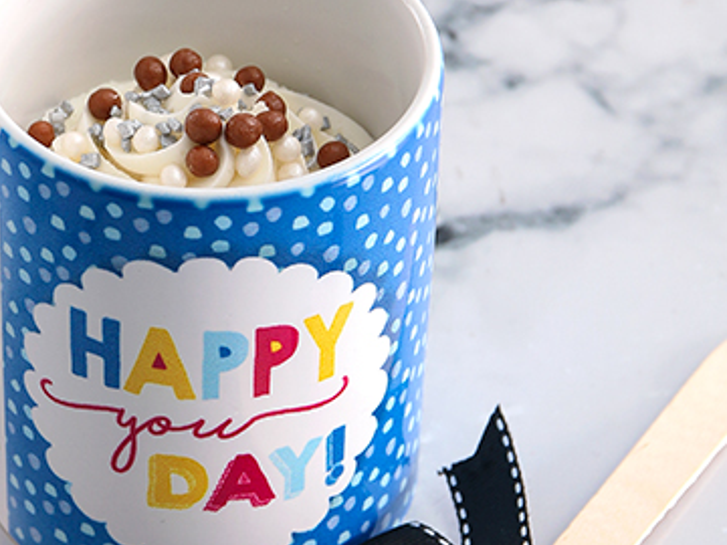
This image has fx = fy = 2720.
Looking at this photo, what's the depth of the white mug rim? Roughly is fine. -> ~44 cm
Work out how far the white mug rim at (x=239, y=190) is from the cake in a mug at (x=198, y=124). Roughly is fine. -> ~4 cm
